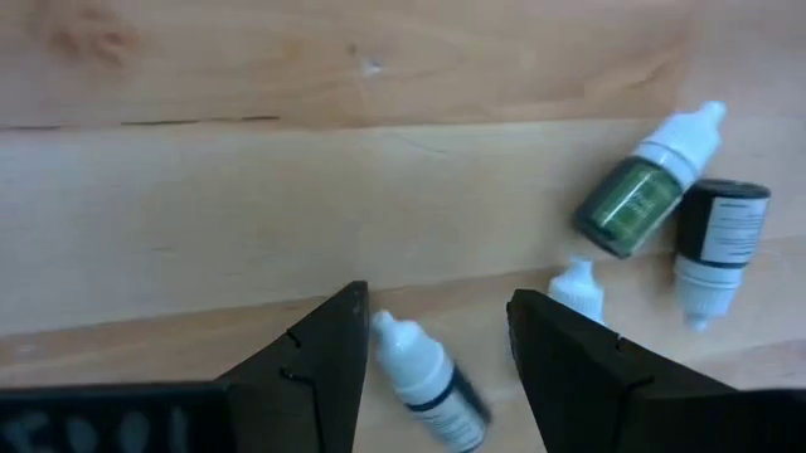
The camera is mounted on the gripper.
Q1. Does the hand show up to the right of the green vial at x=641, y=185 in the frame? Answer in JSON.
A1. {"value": false}

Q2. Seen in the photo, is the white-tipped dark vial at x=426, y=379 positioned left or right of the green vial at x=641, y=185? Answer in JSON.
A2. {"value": "left"}

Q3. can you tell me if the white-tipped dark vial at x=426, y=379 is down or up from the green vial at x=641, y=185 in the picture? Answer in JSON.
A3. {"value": "down"}

